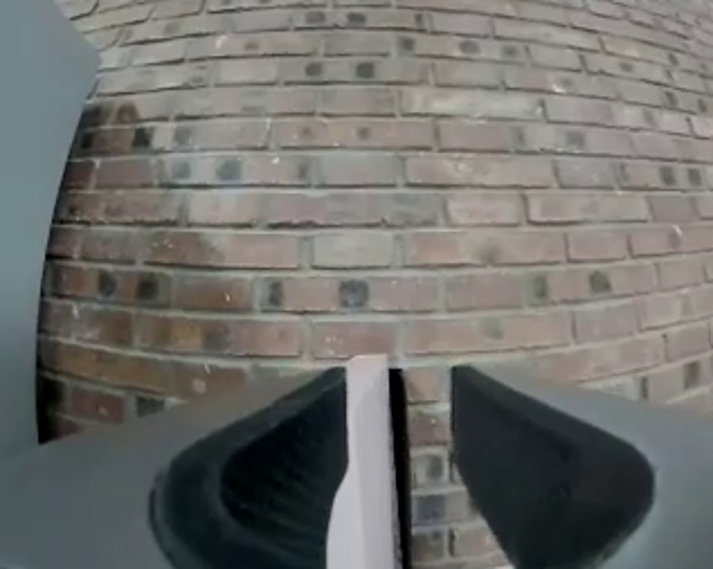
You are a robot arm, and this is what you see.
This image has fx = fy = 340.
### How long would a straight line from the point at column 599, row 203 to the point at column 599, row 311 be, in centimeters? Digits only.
16.9

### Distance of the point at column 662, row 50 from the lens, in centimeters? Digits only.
45.6

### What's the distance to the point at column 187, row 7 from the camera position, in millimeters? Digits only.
487

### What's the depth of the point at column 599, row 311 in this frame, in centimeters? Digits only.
43.5

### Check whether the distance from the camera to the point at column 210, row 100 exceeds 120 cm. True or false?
False

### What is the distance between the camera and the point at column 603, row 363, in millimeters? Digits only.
431

